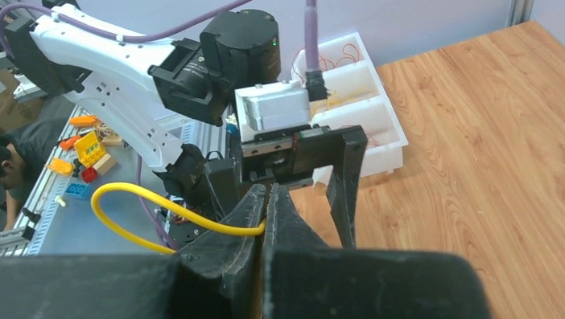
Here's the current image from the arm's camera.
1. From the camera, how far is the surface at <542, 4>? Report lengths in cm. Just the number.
72.1
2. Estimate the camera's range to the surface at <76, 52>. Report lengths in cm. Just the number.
40.3
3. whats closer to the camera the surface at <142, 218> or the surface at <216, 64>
surface at <216, 64>
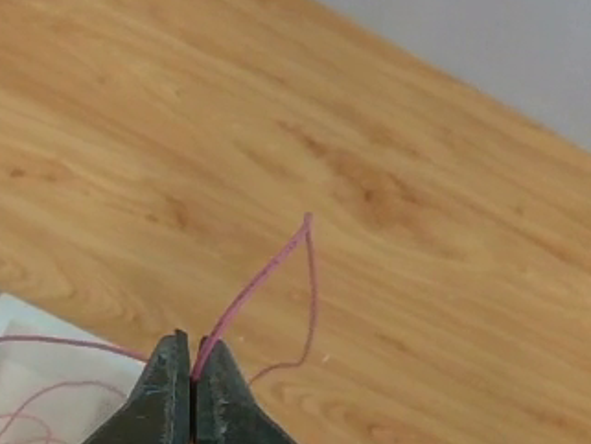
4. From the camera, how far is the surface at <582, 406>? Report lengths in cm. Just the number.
64.7
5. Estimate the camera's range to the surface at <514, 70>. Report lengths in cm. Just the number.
70.3
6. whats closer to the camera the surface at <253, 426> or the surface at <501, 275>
surface at <253, 426>
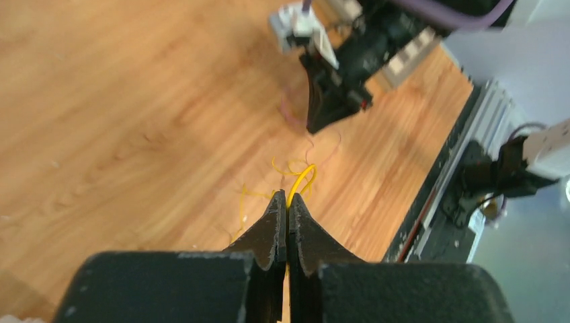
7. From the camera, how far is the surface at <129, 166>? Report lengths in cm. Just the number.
34.0
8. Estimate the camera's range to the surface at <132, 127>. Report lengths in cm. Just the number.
35.0
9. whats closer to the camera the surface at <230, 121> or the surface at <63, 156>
surface at <63, 156>
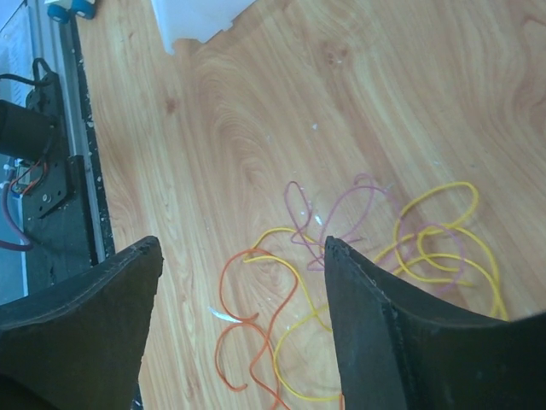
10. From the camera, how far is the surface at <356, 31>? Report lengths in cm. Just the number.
27.2
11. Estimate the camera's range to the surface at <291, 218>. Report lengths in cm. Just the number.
27.2
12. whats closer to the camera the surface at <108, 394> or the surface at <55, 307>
surface at <55, 307>
